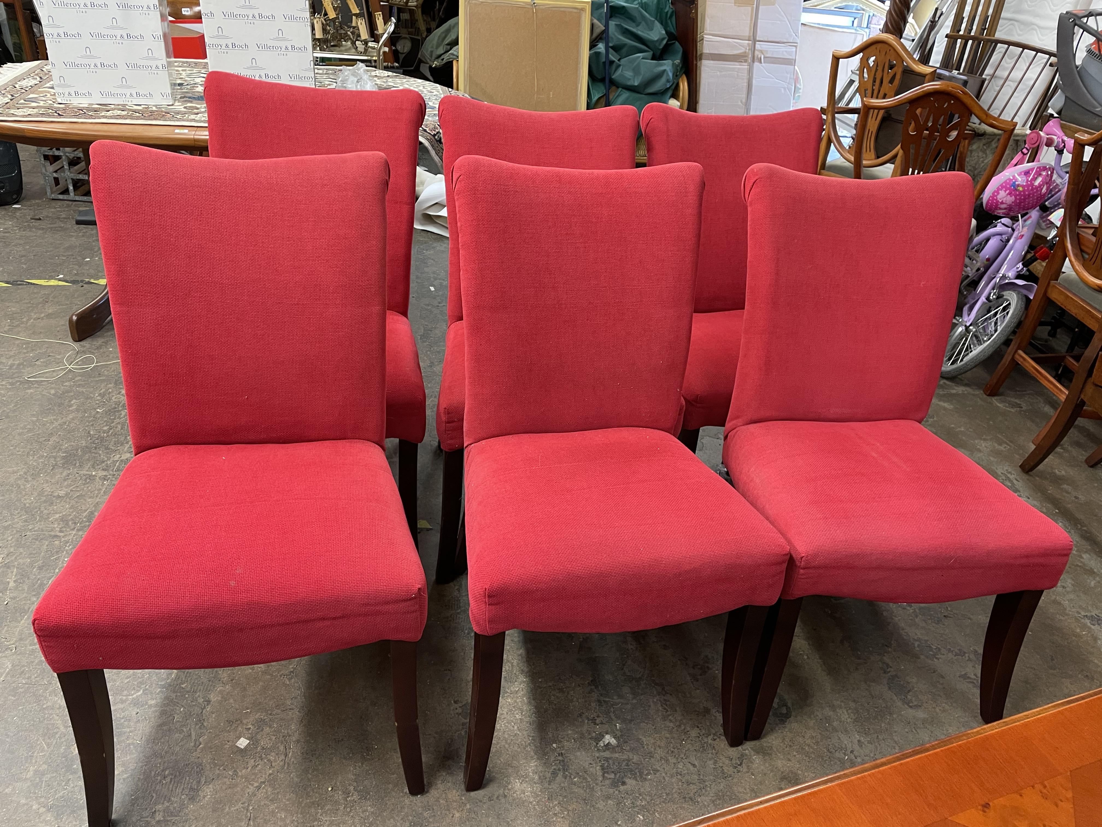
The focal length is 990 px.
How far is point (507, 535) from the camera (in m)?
1.448
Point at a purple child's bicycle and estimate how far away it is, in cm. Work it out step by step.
Position in the image: (1007, 252)
Endpoints: (959, 375), (1056, 119)
Apparent span = sqrt((1056 - 959)^2 + (375 - 119)^2) = 274 px
Real span: about 78.7 cm
Depth = focal length * real span / apparent span = 990 * 78.7 / 274 = 284.4 cm
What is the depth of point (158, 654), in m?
1.314
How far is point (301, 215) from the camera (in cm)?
157.8
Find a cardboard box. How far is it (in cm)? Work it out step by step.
Position in the image: (739, 79)
Endpoints: (701, 77), (795, 77)
Apparent span = 795 - 701 = 94 px
Real span: about 45.0 cm
Depth = focal length * real span / apparent span = 990 * 45.0 / 94 = 473.9 cm
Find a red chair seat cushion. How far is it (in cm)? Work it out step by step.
Position in the image: (238, 562)
Endpoints: (40, 602), (407, 529)
Apparent span = sqrt((407 - 40)^2 + (602 - 529)^2) = 374 px
Real span: about 51.4 cm
Depth = focal length * real span / apparent span = 990 * 51.4 / 374 = 136.1 cm
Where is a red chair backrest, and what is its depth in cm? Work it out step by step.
Position in the image: (246, 293)
Endpoints: (125, 143), (380, 443)
Apparent span = sqrt((380 - 125)^2 + (443 - 143)^2) = 394 px
Real span: about 62.9 cm
Depth = focal length * real span / apparent span = 990 * 62.9 / 394 = 158.0 cm
